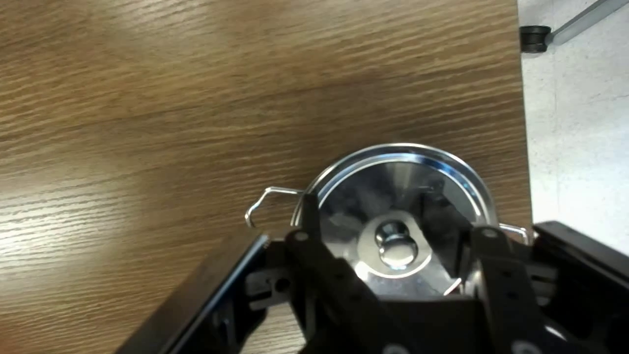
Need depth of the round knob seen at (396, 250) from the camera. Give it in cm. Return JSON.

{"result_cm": 17.3}

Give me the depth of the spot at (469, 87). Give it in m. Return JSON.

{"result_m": 0.186}

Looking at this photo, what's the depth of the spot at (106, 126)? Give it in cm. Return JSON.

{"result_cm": 20.7}

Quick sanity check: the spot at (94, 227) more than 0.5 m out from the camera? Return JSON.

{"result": false}

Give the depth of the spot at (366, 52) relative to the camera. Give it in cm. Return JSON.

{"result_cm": 18.5}

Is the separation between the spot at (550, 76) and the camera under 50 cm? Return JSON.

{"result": false}

